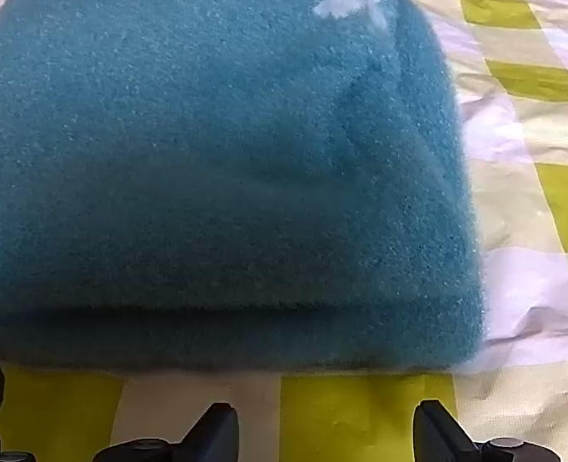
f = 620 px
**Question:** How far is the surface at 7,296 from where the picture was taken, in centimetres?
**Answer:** 17.8cm, roughly.

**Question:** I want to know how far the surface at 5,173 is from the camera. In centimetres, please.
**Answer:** I'd estimate 19.9cm.

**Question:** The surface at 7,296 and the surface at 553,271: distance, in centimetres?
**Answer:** Estimated: 19.1cm.

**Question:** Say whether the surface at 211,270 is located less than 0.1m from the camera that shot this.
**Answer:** No

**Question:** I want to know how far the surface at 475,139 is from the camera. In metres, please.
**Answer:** I'd say 0.283m.

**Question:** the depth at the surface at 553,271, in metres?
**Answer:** Looks like 0.220m.

